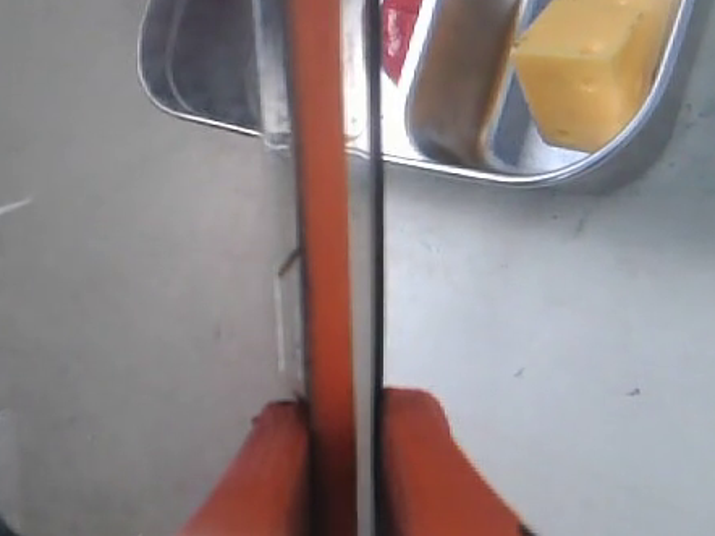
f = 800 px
[request] Point to the cheese, then give the depth in mm.
[reply] [597, 52], 245 millimeters
[request] How far back from the lens is the spot at pixel [21, 318]? Report lengths in mm.
[reply] 456
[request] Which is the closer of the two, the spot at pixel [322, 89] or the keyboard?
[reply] Not found.
